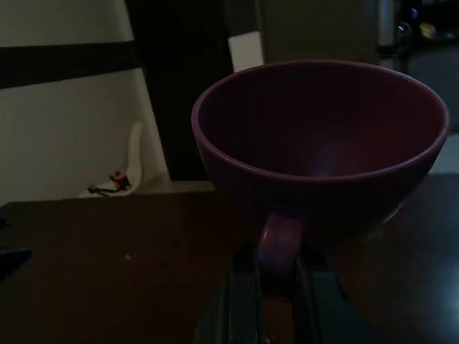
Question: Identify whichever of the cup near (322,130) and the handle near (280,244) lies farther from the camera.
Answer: the cup

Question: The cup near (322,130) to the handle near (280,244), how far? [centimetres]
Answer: roughly 8.8 centimeters

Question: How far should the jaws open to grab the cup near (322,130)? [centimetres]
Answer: roughly 7.9 centimeters

